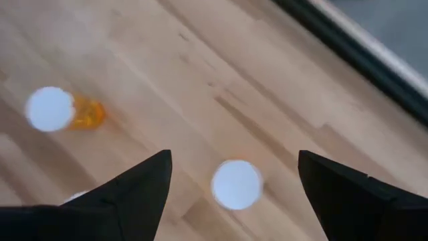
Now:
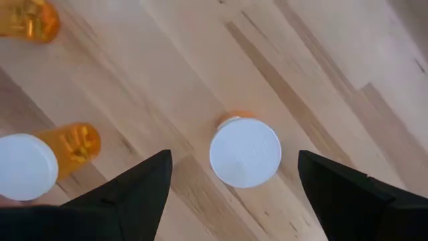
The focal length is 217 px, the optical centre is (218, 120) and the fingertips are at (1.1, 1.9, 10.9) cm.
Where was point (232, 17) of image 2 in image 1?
[219, 93]
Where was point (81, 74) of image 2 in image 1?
[119, 146]
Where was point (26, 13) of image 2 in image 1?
[87, 112]
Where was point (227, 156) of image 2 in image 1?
[226, 186]
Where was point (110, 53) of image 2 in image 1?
[139, 129]
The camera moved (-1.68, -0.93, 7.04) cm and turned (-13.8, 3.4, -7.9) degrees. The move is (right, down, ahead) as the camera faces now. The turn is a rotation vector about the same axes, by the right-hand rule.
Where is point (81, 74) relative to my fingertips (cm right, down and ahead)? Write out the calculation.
In image 1: (119, 146)
Lens distortion: small
Corrected for the turn = (119, 146) rotated by (13.8, -3.4, 7.9) degrees = (103, 78)
Shift in x = 103 − 81 = 22 px
Pixels from centre = 103 − 218 = -115 px
Depth = (focal length × move right − pixels from centre × move ahead) ÷ shift = (217 × (-1.68) − (-115) × 7.04) ÷ 22 = (-364.56 − (-809.6)) ÷ 22 = 445.04 ÷ 22 = 20.2 cm
Right of the camera = (x − centre x) × depth ÷ focal length = (81 − 218) × 20.2 ÷ 217 = -12.8 cm
Down from the camera = (y − centre y) × depth ÷ focal length = (74 − 120) × 20.2 ÷ 217 = -4.3 cm
Offset = (right, down, depth) − fingertips = (-12.8, -4.3, 20.2) − (1.1, 1.9, 10.9) = (-13.9, -6.2, 9.3) cm
If I closed now, would that point be between the fingertips? no
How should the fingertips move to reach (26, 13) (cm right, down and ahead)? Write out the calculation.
In image 1: (87, 112)
Lens distortion: small
Corrected for the turn = (87, 112) rotated by (13.8, -3.4, 7.9) degrees = (68, 36)
Shift in x = 68 − 26 = 42 px
Pixels from centre = 68 − 218 = -150 px
Depth = (focal length × move right − pixels from centre × move ahead) ÷ shift = (217 × (-1.68) − (-150) × 7.04) ÷ 42 = (-364.56 − (-1056)) ÷ 42 = 691.44 ÷ 42 = 16.5 cm
Right of the camera ≈ -14.8 cm
Down from the camera ≈ -8.3 cm
Offset = (right, down, depth) − fingertips = (-14.8, -8.3, 16.5) − (1.1, 1.9, 10.9) = (-15.9, -10.2, 5.6) cm
If I closed now, would that point be between the fingertips? no
